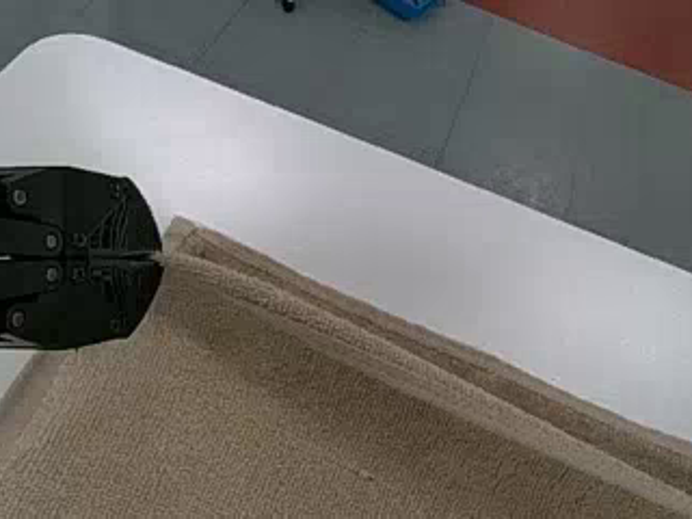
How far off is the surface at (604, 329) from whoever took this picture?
29.4 cm
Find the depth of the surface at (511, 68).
167.3 cm
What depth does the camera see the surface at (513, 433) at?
24.6 cm
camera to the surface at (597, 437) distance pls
26.1 cm
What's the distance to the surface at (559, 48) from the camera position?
177.5 cm
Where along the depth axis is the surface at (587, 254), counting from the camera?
31.6 cm
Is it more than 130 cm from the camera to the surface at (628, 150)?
yes
